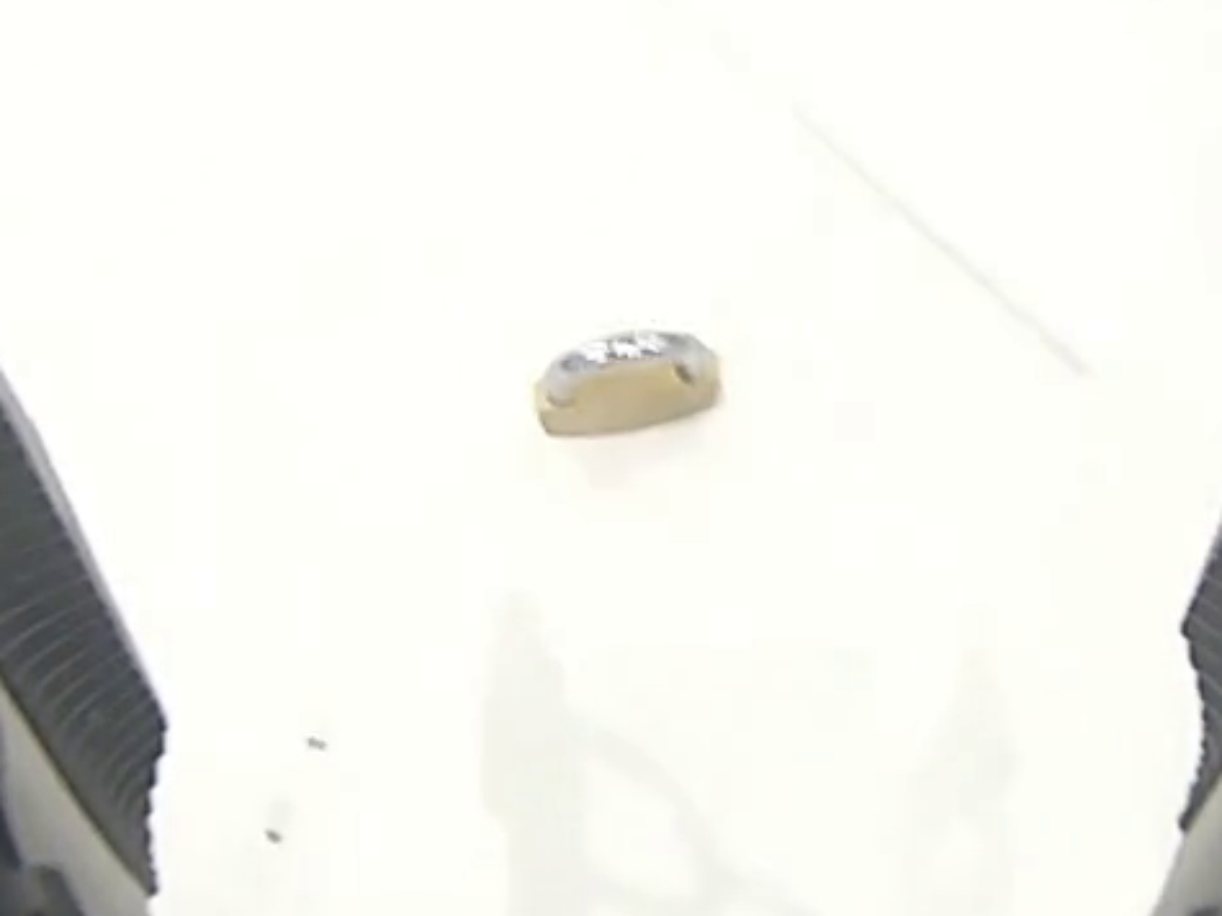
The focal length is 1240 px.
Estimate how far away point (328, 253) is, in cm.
32.9
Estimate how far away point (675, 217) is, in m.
0.333
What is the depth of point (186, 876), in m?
0.292
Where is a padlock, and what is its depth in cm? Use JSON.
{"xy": [621, 379], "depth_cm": 29.3}
